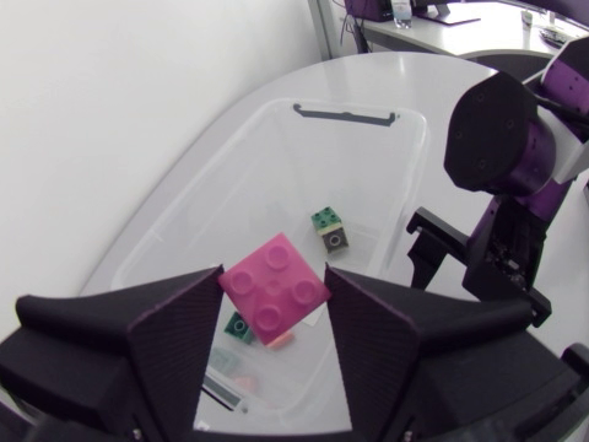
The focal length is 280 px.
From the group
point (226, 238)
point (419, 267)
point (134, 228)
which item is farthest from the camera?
point (134, 228)

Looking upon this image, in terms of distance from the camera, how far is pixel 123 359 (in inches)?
1.44

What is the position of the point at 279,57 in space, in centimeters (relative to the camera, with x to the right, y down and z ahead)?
(-4.8, -60.1, 89.6)

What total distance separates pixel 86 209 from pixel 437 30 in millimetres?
1321

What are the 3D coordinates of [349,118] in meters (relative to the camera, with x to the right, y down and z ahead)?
(0.061, -0.111, 0.287)

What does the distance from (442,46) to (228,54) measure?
2.384 ft

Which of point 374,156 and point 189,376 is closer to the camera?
point 189,376

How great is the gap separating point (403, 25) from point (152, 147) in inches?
41.13

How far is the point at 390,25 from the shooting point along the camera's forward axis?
3.046 ft

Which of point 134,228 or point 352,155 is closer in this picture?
point 352,155

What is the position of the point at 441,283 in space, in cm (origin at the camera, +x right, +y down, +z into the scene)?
(18.2, 7.9, 30.6)

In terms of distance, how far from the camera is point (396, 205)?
0.179 meters

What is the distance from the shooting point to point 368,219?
39.0 cm

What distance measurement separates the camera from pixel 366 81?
25.31 inches

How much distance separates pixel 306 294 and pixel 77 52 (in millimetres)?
547

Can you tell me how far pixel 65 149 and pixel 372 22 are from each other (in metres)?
1.240

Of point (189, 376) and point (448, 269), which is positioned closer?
point (189, 376)

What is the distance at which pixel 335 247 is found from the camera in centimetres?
36.2

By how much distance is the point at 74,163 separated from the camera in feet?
1.243

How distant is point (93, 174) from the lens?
0.423 meters

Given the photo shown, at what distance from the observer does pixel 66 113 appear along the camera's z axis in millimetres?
337

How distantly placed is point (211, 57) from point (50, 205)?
54.2 cm

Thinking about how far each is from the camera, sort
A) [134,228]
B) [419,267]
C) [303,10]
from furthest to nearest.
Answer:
1. [303,10]
2. [134,228]
3. [419,267]
